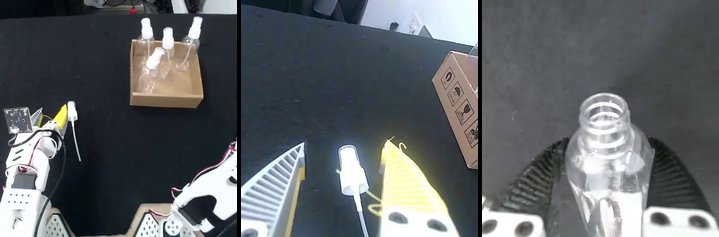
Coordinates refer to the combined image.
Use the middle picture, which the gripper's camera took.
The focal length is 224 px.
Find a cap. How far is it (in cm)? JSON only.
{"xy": [352, 173], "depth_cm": 19.1}
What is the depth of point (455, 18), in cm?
111.7
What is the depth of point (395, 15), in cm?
168.3
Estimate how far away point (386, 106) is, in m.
0.292
